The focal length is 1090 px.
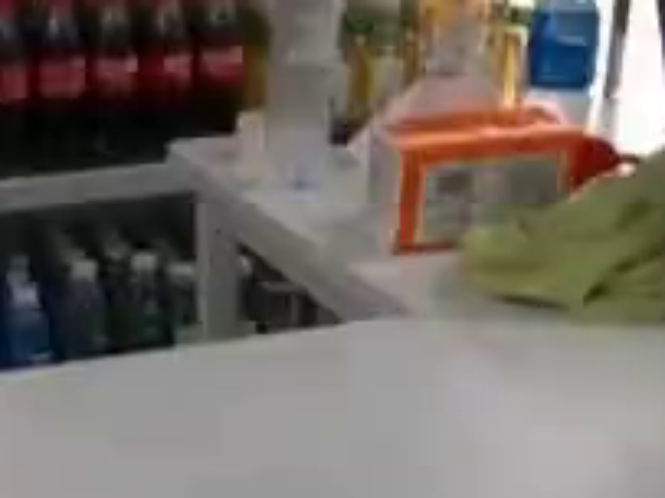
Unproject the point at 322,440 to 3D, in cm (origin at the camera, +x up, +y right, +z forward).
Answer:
(-10.0, -0.7, 57.0)

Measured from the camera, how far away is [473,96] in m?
0.95

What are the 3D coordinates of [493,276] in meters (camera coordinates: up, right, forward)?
(-0.021, 0.104, 0.782)

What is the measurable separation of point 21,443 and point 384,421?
0.20 meters

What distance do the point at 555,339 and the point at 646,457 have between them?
154mm

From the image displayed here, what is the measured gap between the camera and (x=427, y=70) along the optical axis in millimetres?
1142

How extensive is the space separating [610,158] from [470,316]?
1.085ft

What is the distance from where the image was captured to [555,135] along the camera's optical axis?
0.89 metres

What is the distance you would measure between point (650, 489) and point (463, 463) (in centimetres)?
8.4

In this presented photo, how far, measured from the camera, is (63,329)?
1.39 meters

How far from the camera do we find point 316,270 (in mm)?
896

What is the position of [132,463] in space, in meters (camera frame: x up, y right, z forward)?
(-0.107, -0.100, 0.532)

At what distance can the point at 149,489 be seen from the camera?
0.51 m

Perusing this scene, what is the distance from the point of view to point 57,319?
139.2cm

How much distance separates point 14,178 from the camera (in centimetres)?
131.2

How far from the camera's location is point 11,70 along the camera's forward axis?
1.31m
